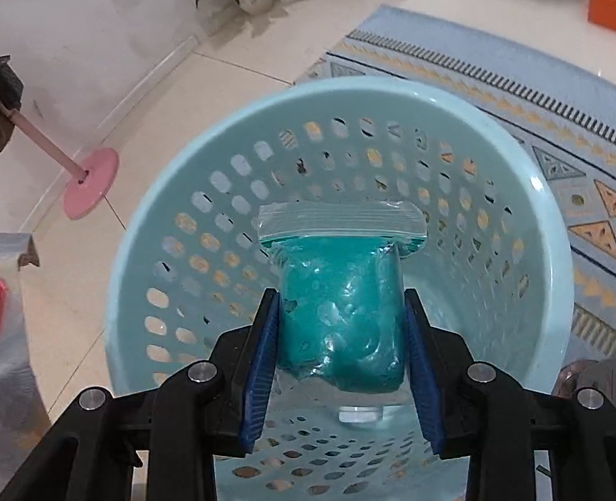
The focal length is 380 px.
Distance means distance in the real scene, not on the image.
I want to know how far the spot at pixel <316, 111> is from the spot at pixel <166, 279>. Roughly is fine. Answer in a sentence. The actual distance between the spot at pixel <316, 111> and the spot at pixel <166, 279> is close to 16 cm.
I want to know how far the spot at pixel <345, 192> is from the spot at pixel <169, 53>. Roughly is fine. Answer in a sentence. The actual distance between the spot at pixel <345, 192> and the spot at pixel <169, 53> is close to 172 cm.
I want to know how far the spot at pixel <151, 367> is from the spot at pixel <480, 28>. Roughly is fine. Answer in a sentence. The actual distance between the spot at pixel <151, 367> and the spot at pixel <480, 28> is close to 70 cm.
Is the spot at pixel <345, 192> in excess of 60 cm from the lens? No
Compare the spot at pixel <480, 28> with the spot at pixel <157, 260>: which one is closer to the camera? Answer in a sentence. In the comparison between the spot at pixel <480, 28> and the spot at pixel <157, 260>, the closer to the camera is the spot at pixel <157, 260>.
